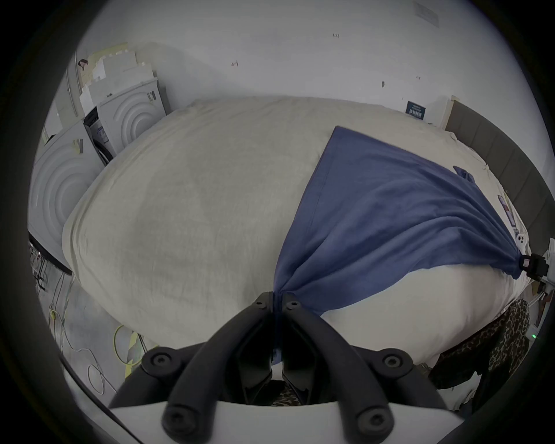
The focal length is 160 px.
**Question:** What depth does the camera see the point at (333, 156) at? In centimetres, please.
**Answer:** approximately 29.7 cm

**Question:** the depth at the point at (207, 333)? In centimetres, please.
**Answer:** approximately 13.2 cm

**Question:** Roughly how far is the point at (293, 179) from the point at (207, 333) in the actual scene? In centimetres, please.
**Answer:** approximately 24.5 cm

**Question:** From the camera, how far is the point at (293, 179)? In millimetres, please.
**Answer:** approximately 263 mm

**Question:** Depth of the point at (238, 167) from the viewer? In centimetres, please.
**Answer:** approximately 29.1 cm

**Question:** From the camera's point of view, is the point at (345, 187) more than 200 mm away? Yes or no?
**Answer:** yes

